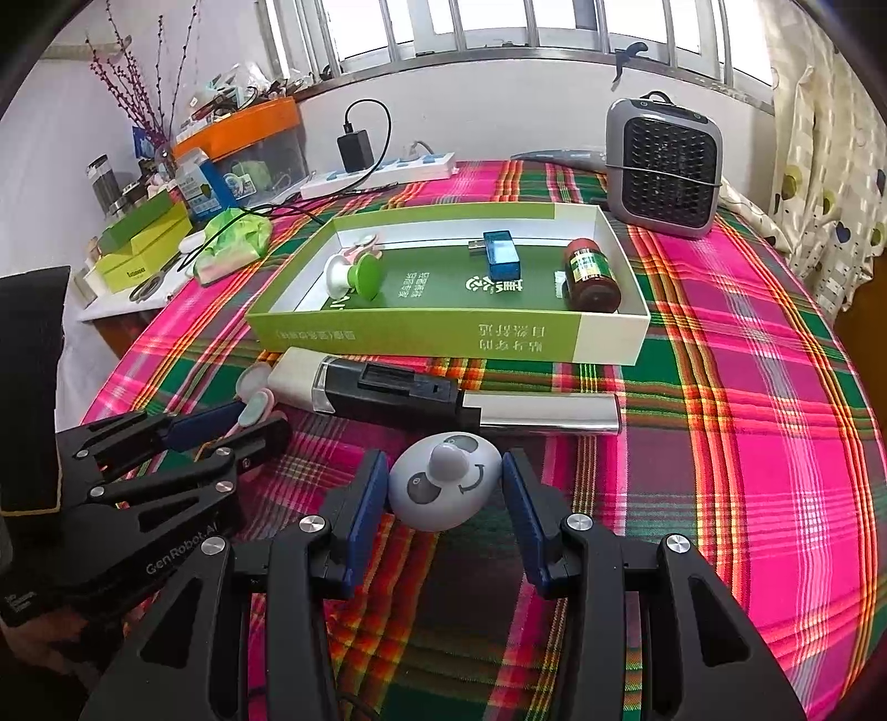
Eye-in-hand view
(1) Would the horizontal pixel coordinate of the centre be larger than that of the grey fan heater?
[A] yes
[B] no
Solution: B
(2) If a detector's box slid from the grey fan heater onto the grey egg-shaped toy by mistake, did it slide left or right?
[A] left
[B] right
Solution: A
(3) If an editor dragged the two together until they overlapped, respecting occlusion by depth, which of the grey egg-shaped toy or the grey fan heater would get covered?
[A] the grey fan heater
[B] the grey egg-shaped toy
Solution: A
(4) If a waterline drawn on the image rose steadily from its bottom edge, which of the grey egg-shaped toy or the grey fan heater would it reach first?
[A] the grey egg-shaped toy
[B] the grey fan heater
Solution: A
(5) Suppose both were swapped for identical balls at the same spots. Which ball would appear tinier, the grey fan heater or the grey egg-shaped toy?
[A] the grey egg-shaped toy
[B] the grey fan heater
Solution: B
